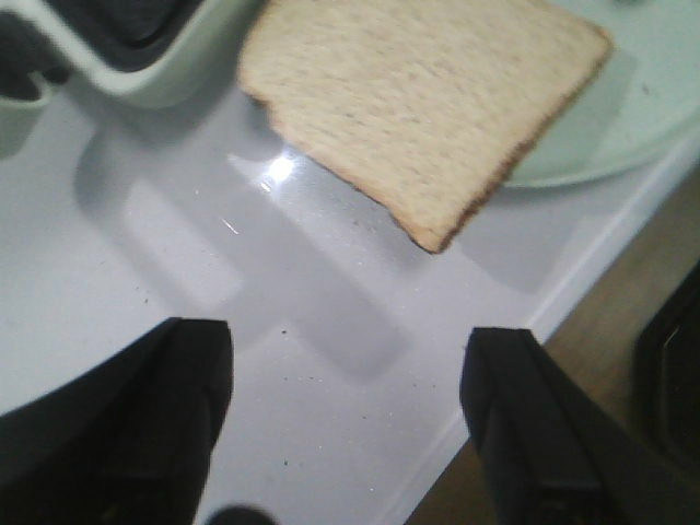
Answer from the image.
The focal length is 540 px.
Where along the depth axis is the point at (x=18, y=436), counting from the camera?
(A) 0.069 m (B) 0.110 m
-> A
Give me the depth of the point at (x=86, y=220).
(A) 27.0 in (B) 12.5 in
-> B
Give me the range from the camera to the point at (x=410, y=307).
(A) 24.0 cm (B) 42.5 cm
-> A
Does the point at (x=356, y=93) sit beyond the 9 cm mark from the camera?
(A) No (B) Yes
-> B
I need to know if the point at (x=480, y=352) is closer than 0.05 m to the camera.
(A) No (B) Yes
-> A
